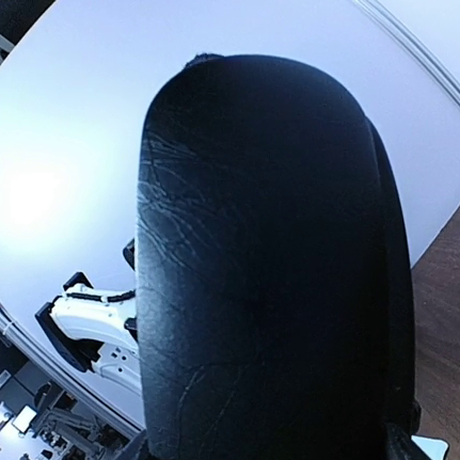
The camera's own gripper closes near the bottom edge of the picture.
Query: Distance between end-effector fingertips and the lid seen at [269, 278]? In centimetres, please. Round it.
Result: 5
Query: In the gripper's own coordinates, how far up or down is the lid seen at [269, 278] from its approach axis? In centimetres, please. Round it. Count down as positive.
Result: -5
